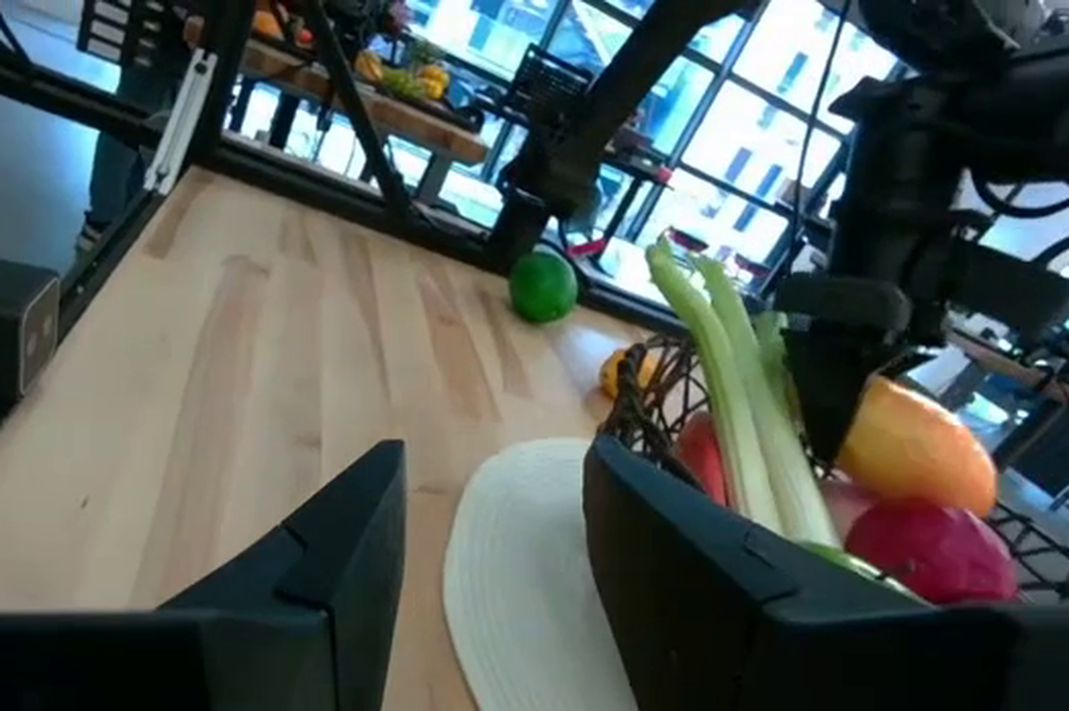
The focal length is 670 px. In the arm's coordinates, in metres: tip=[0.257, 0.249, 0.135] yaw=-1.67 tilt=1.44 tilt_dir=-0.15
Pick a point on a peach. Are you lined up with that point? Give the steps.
Peach: pixel (918, 444)
Going straight down, the gripper lands: below the picture
Offset right in the picture ~ 0.280 m
Offset up in the picture ~ 0.209 m
Picture right, in the arm's axes = (cos(yaw), sin(yaw)) = (cos(-1.67), sin(-1.67)) = (-0.099, -0.995)
Picture up, in the arm's axes = (-sin(yaw), cos(yaw)) = (0.995, -0.099)
Move = offset right * picture right + offset up * picture up = 0.280 * (-0.099, -0.995) + 0.209 * (0.995, -0.099) = (0.180, -0.299) m
Goal = tip + move = (0.257, 0.249) + (0.180, -0.299) = (0.437, -0.050) m
Length of the move = sqrt(0.180**2 + (-0.299)**2) = 0.349 m
Lined up (within 0.02 m)? 0.349 >= 0.02, so no
